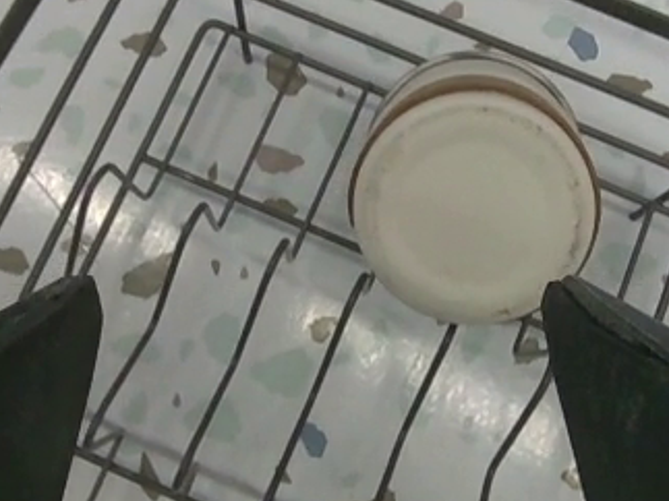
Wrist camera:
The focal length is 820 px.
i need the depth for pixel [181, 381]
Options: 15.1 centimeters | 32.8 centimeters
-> 32.8 centimeters
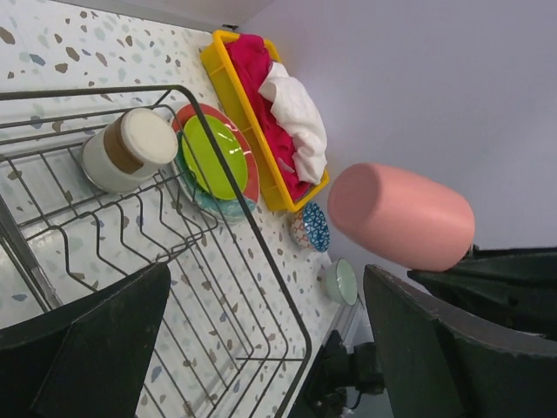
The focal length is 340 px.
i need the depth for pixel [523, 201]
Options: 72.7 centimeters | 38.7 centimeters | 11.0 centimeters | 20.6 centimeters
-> 72.7 centimeters
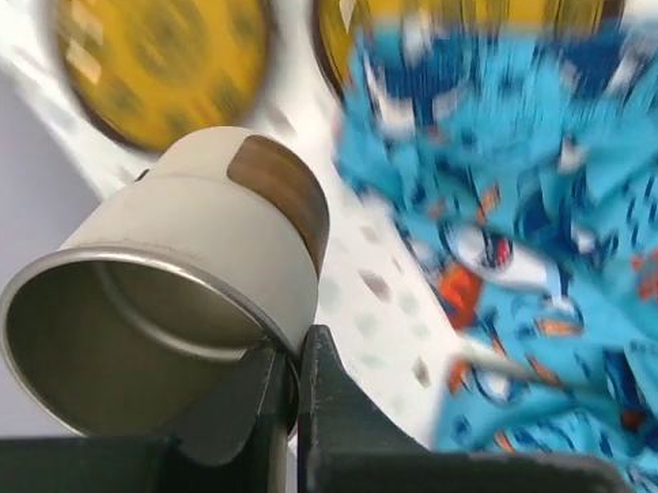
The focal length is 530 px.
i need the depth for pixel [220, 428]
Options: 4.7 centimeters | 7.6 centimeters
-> 7.6 centimeters
